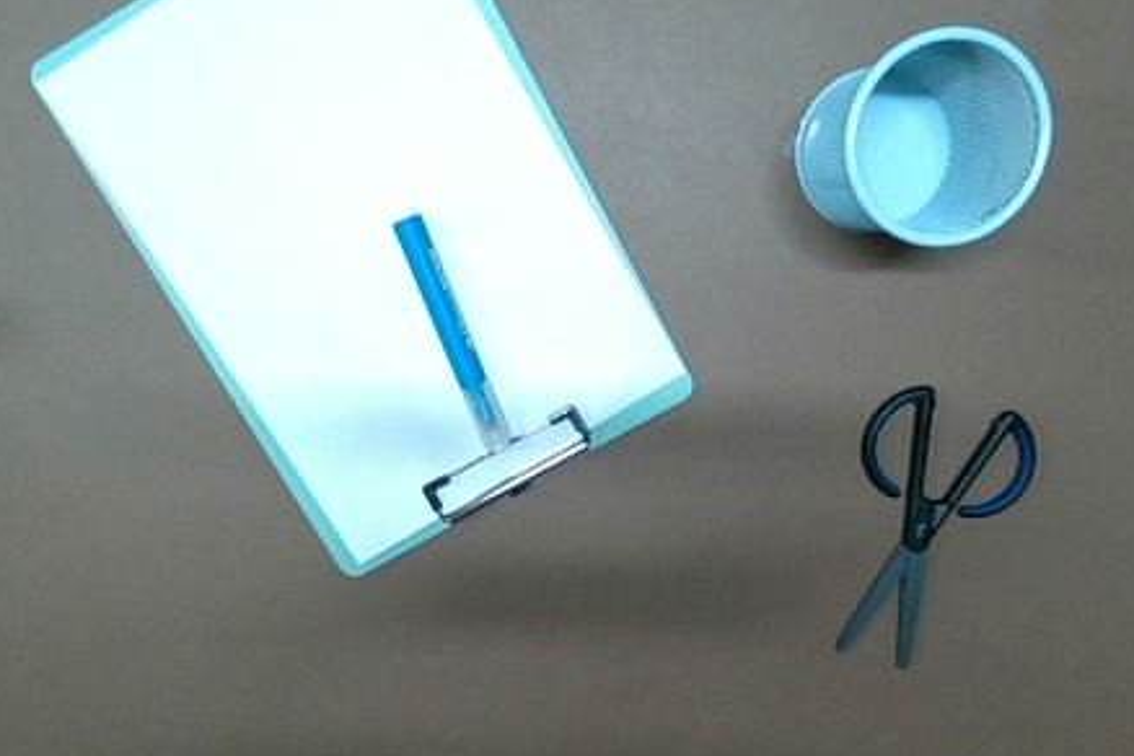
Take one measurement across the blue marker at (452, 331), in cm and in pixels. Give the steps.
Real size ≈ 13.0 cm
Opposite edges: (405, 218), (501, 447)
Size in pixels = √((501 − 405)² + (447 − 218)²) = 248 px
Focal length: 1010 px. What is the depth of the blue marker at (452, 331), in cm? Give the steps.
Distance from the camera = focal length × real size / size in pixels = 1010 × 13.0 / 248 = 52.9 cm
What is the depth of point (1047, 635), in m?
0.587
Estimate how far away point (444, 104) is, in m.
0.509
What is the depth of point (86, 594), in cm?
56.6
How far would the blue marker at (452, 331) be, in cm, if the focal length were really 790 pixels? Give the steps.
Distance from the camera = focal length × real size / size in pixels = 790 × 13.0 / 248 = 41.4 cm
